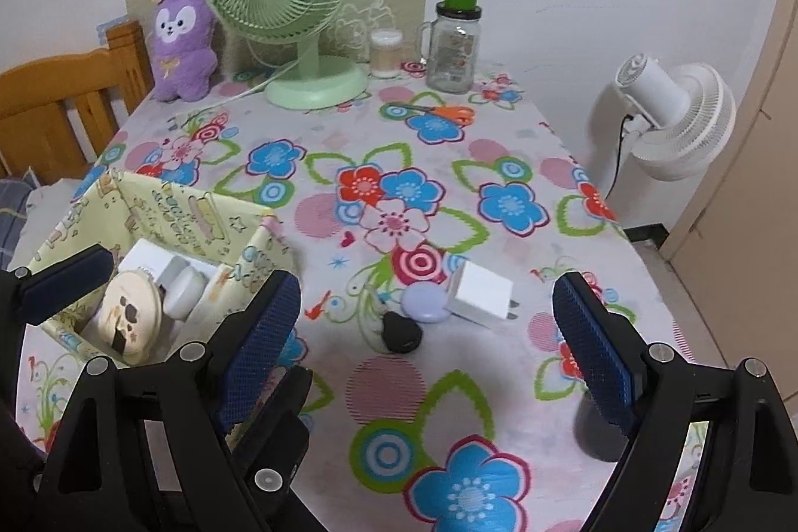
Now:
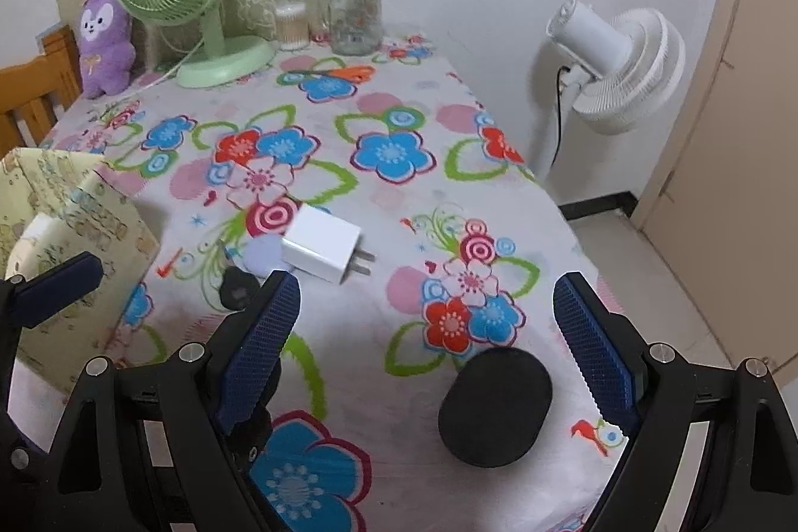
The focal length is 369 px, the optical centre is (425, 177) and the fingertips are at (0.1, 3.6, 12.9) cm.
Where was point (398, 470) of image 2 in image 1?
[549, 471]
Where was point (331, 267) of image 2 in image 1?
[495, 316]
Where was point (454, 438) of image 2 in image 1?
[587, 443]
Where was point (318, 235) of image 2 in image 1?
[483, 289]
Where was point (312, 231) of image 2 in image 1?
[479, 286]
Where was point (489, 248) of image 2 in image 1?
[599, 297]
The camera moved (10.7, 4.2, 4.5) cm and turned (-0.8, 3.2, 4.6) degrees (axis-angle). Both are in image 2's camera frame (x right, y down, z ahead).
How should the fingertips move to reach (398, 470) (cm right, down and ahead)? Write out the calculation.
Match in image 1: (549, 471)
Lens distortion: too large to triangulate
Depth ≈ 14.8 cm
Right of the camera ≈ -1.4 cm
Down from the camera ≈ 15.4 cm
From the fingertips = (right, down, depth) - fingertips = (-1.4, 15.4, 14.8) - (0.1, 3.6, 12.9) = (-1.5, 11.8, 1.9) cm
Between the fingers? no
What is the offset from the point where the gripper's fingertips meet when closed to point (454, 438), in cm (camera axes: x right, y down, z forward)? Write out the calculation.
Match in image 1: (587, 443)
Lens distortion: too large to triangulate
Depth ≈ 14.9 cm
Right of the camera ≈ 1.5 cm
Down from the camera ≈ 12.9 cm
From the fingertips = (right, down, depth) - fingertips = (1.5, 12.9, 14.9) - (0.1, 3.6, 12.9) = (1.4, 9.3, 2.0) cm
Between the fingers? no
